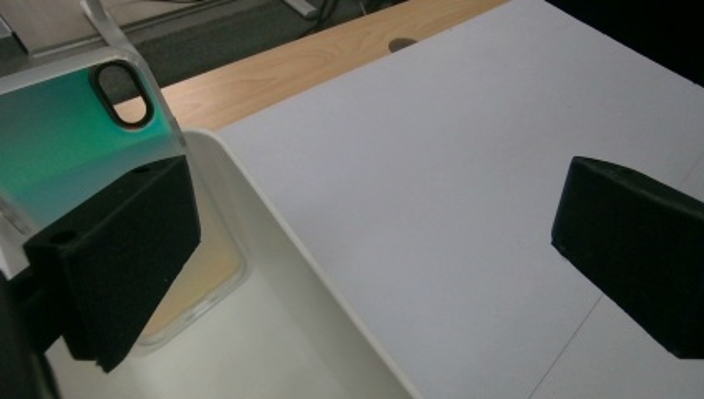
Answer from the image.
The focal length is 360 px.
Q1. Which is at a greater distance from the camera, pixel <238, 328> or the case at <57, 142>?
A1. Between pixel <238, 328> and the case at <57, 142>, the object deeper in the scene is pixel <238, 328>.

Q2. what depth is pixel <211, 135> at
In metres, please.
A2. Pixel <211, 135> appears at a camera distance of 0.179 metres.

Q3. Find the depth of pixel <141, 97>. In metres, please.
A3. Seen from the camera, pixel <141, 97> lies at a depth of 0.164 metres.

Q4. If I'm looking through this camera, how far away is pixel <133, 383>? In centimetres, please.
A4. Looking through the camera, pixel <133, 383> is about 19.5 centimetres away.

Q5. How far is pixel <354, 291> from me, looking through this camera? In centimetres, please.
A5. Relative to the camera, pixel <354, 291> sits at a depth of 24.2 centimetres.

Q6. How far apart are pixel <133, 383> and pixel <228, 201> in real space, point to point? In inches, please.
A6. From pixel <133, 383> to pixel <228, 201> it is 4.3 inches.

